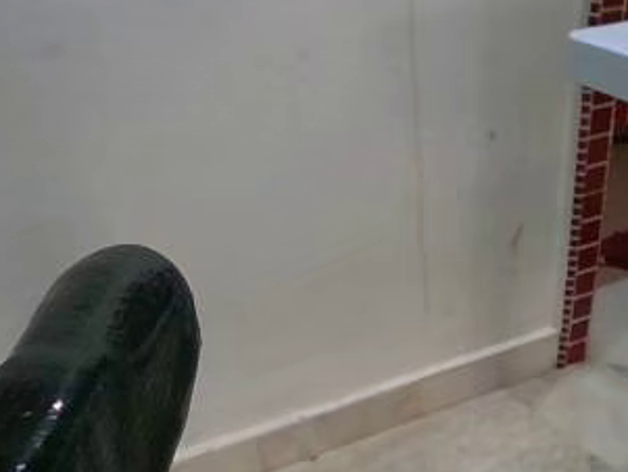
Input: For this image, is the surface at <468, 414> less than 3 m away from the camera? True or false?
Output: true
Input: closer to camera: the surface at <378, 425> or the surface at <109, 15>?
Output: the surface at <109, 15>
Input: How far is the surface at <572, 429> from where the picture was taken in m?
Output: approximately 1.35 m
